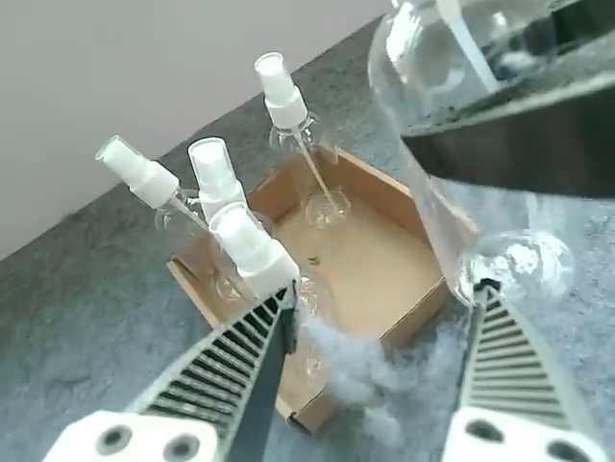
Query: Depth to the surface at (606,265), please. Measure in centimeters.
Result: 26 centimeters.
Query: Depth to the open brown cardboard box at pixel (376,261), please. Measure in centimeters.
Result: 31 centimeters.
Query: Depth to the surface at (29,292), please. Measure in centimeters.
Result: 40 centimeters.
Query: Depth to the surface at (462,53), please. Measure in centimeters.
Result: 10 centimeters.
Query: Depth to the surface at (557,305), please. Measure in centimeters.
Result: 26 centimeters.
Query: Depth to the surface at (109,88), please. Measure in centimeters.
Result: 40 centimeters.
